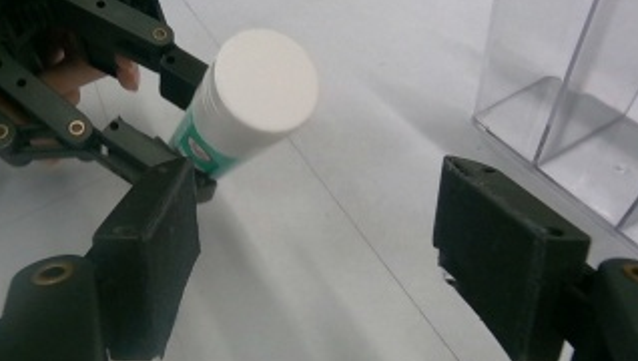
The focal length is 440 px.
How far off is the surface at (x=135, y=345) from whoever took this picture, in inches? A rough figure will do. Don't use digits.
Three inches

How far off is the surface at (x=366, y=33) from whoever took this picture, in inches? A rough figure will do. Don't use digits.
Twelve inches

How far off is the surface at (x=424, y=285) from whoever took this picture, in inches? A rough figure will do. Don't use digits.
Seven inches

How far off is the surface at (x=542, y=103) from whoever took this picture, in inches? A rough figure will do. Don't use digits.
Seven inches

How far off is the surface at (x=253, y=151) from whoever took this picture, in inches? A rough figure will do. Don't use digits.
Five inches

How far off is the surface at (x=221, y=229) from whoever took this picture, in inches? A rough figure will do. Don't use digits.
Eight inches

